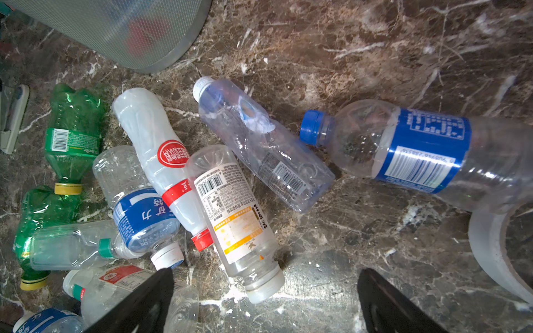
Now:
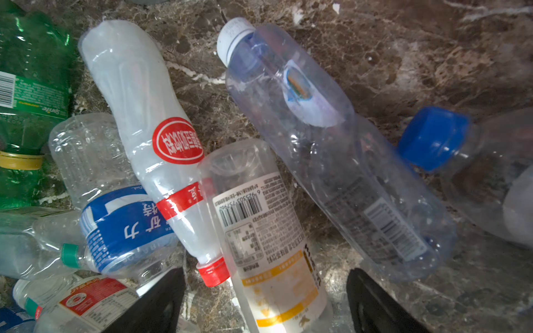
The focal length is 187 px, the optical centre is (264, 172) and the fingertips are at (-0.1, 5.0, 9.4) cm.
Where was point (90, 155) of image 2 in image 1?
[119, 172]
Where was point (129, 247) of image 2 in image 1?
[146, 224]
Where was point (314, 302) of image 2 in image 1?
[259, 235]
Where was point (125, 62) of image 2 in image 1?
[139, 111]
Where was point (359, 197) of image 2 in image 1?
[270, 164]
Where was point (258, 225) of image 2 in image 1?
[220, 192]
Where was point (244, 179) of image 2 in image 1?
[211, 167]
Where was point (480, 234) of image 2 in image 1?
[368, 184]
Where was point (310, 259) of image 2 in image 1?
[258, 212]
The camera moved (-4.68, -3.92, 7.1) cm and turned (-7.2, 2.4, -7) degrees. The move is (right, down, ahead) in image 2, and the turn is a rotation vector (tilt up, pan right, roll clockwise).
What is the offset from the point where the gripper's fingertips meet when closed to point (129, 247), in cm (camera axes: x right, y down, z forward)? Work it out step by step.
Same point in image 1: (146, 224)
Lens distortion: small
With the camera's turn undone = (146, 224) rotated by (7.2, -2.4, 7) degrees = (133, 185)
Disparity in y = 185 - 247 = -62 px
Pixels from centre = 185 - 172 = 13 px
Depth = (focal length * move down - pixels from centre * move ahead) / disparity = (187 * (-3.92) - 13 * 7.1) / (-62) = (-733.04 - 92.3) / (-62) = -825.34 / (-62) = 13.3 cm
Right of the camera ≈ -9.6 cm
Down from the camera ≈ 4.9 cm
Offset = (right, down, depth) - fingertips = (-9.6, 4.9, 13.3) - (-0.1, 5.0, 9.4) = (-9.5, -0.1, 3.9) cm
Between the fingers? no
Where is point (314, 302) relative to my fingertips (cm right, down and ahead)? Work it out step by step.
Same point in image 1: (259, 235)
Lens distortion: small
With the camera's turn undone = (259, 235) rotated by (7.2, -2.4, 7) degrees = (245, 208)
Disparity in y = 208 - 302 = -94 px
Pixels from centre = 208 - 172 = 36 px
Depth = (focal length * move down - pixels from centre * move ahead) / disparity = (187 * (-3.92) - 36 * 7.1) / (-94) = (-733.04 - 255.6) / (-94) = -988.64 / (-94) = 10.5 cm
Right of the camera ≈ 2.8 cm
Down from the camera ≈ 6.8 cm
Offset = (right, down, depth) - fingertips = (2.8, 6.8, 10.5) - (-0.1, 5.0, 9.4) = (2.9, 1.8, 1.1) cm
Between the fingers? no
